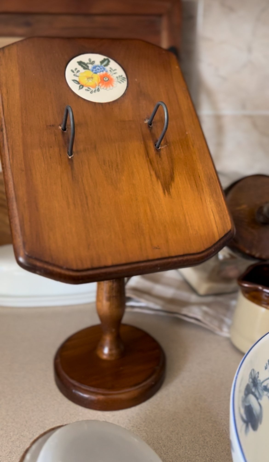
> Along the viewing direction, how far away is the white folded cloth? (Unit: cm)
Seen from the camera, the white folded cloth lies at a depth of 85.4cm.
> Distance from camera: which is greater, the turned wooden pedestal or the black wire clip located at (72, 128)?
Ranking the turned wooden pedestal and the black wire clip located at (72, 128) by depth, the farther comes out as the turned wooden pedestal.
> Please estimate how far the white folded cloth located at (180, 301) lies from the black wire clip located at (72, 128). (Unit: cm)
distance from the white folded cloth located at (180, 301) to the black wire clip located at (72, 128) is roughly 34.0cm
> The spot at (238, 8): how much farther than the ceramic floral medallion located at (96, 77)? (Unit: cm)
How much farther the spot at (238, 8) is than the ceramic floral medallion located at (96, 77) from the camera: 18.2cm.
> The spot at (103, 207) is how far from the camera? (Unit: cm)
The distance from the camera to the spot at (103, 207) is 60.9cm.
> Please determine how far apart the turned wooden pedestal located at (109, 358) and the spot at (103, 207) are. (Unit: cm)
The straight-line distance between the turned wooden pedestal located at (109, 358) and the spot at (103, 207) is 21.5cm.
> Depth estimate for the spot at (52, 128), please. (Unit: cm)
In camera coordinates, the spot at (52, 128) has a depth of 62.9cm.
